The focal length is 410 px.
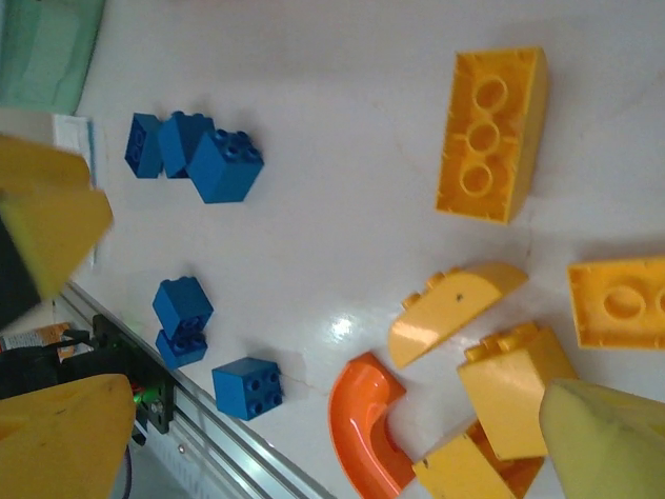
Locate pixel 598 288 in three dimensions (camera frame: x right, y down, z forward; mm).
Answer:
(98, 15, 151)

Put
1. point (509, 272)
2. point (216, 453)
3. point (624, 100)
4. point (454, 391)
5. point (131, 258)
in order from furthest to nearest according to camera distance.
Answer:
point (131, 258) > point (216, 453) > point (454, 391) > point (509, 272) > point (624, 100)

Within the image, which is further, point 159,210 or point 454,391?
point 159,210

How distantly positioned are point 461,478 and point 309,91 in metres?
0.22

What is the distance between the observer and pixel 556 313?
6.69 inches

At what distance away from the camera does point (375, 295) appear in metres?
0.23

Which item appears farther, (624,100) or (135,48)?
(135,48)

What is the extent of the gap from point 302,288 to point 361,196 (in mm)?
78

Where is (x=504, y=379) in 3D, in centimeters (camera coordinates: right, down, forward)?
(6.5, 4.9, 15.6)

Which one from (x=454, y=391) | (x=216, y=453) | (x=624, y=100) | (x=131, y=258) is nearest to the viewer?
(x=624, y=100)

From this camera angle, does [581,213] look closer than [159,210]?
Yes

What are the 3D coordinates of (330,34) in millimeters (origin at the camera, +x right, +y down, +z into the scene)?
(-1, -121, 231)

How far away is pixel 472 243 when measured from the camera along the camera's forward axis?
190mm

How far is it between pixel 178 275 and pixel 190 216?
6.3cm

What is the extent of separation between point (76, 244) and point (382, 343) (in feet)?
0.52

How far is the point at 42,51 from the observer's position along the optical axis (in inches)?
16.39

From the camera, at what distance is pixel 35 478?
66 millimetres

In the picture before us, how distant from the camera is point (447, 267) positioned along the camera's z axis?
200mm

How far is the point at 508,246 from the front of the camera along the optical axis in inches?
7.07

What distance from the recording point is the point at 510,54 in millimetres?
149

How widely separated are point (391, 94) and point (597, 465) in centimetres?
18.0

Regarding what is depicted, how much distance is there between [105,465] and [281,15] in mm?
256

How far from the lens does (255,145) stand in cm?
28.7
